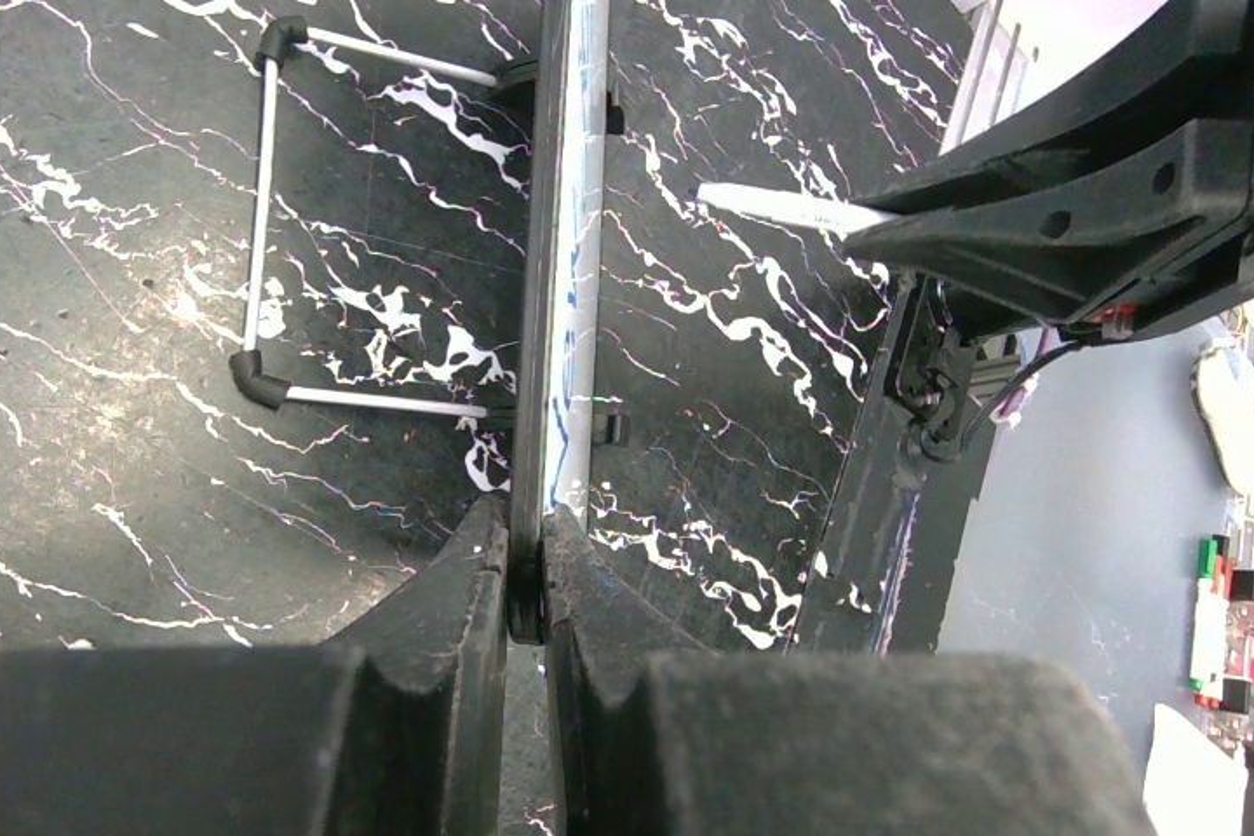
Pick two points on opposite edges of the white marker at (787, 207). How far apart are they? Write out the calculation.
Actual span ≈ 6.5 cm
Edges: (697, 191), (873, 224)
Span in the image = √((873 − 697)² + (224 − 191)²) = 179 px
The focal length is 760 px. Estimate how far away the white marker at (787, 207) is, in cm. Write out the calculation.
Depth = focal length × actual span ÷ span in the image = 760 × 6.5 ÷ 179 = 27.6 cm
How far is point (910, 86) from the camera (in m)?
0.540
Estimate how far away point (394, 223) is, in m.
0.324
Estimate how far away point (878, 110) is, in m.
0.517
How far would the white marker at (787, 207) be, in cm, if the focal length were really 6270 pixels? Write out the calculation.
Depth = focal length × actual span ÷ span in the image = 6270 × 6.5 ÷ 179 = 227.7 cm
